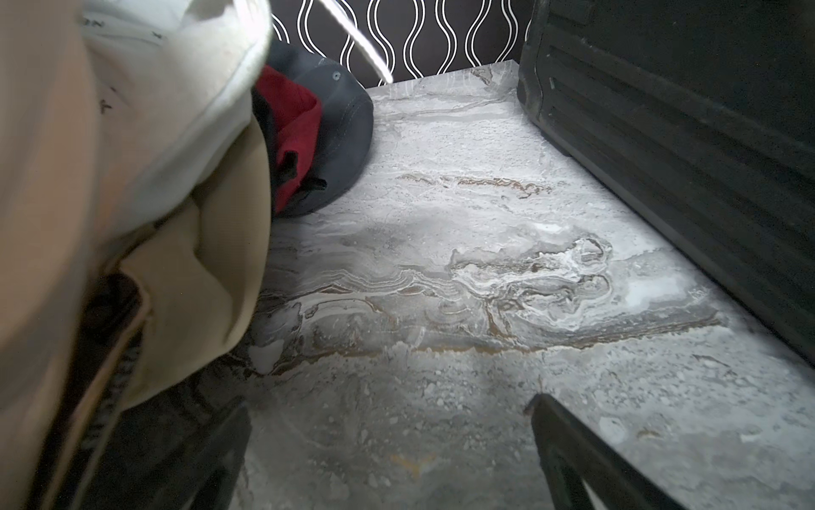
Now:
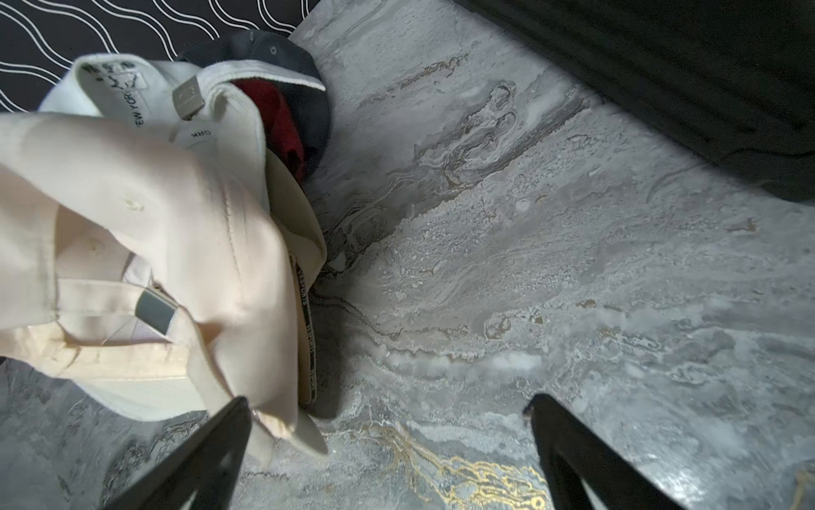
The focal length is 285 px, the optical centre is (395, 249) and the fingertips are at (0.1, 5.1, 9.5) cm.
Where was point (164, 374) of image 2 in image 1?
out of view
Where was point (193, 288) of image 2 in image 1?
out of view
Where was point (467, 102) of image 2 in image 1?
[541, 236]
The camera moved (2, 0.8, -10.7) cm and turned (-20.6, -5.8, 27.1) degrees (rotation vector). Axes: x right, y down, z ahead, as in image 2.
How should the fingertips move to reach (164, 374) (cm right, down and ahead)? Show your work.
Match in image 1: out of view, so can't triangulate
Depth by eye ≈ 20.3 cm
Right of the camera ≈ -16.4 cm
Down from the camera ≈ 8.3 cm
From the fingertips = (right, down, depth) − fingertips = (-16.4, 8.3, 20.3) − (0.1, 5.1, 9.5) = (-16.5, 3.2, 10.8) cm
Between the fingers? no
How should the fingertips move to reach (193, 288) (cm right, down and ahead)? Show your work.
Match in image 1: out of view, so can't triangulate
Depth by eye ≈ 15.4 cm
Right of the camera = (x − centre x) × depth ÷ focal length = (193 − 395) × 15.4 ÷ 285 = -10.9 cm
Down from the camera = (y − centre y) × depth ÷ focal length = (288 − 249) × 15.4 ÷ 285 = 2.1 cm
From the fingertips = (right, down, depth) − fingertips = (-10.9, 2.1, 15.4) − (0.1, 5.1, 9.5) = (-11.0, -3.0, 5.9) cm
Between the fingers? no
